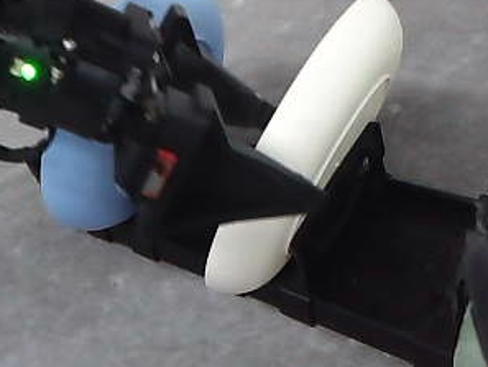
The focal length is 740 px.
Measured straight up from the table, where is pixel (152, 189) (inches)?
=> about 7.1 in
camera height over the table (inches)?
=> about 16.0 in
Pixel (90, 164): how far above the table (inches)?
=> about 4.7 in
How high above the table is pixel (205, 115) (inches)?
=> about 8.0 in
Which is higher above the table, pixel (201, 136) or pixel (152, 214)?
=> pixel (201, 136)
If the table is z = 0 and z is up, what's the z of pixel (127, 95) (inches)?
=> about 8.7 in
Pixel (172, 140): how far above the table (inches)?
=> about 7.9 in
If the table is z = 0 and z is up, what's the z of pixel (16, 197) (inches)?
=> about 0.0 in
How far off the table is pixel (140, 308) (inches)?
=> about 0.0 in
